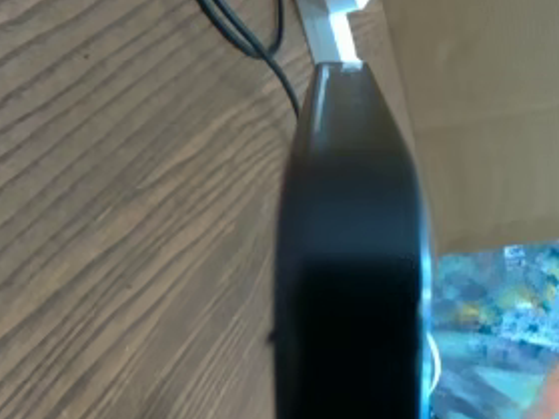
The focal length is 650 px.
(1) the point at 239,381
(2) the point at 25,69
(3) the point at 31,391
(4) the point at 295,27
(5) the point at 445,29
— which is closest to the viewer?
(3) the point at 31,391

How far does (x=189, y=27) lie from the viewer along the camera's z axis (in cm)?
35.1

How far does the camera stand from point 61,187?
240mm

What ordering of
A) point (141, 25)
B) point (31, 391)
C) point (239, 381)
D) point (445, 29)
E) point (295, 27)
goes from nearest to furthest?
point (31, 391), point (141, 25), point (239, 381), point (295, 27), point (445, 29)

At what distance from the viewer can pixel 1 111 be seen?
22.1 cm

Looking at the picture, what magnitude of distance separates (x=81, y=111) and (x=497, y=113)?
75.4 cm

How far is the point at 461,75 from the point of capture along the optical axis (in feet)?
2.930

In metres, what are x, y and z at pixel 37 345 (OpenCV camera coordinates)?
(-0.077, 0.044, 0.218)

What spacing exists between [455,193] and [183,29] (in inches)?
27.70

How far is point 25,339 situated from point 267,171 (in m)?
0.226

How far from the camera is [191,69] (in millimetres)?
344

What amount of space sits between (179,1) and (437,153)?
67.2 cm

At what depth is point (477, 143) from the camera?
925 mm

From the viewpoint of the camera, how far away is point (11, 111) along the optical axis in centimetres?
22.4

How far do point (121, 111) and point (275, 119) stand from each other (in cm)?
17.6

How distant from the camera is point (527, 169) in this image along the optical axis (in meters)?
0.920

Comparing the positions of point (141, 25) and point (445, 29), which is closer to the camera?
point (141, 25)

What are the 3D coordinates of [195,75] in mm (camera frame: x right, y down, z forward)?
(-42, -69, 347)

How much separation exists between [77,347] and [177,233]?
86 mm

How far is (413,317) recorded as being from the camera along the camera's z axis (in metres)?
0.055

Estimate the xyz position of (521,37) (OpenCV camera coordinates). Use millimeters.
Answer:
(325, -231, 849)

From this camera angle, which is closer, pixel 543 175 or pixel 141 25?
pixel 141 25

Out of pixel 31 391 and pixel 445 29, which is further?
pixel 445 29
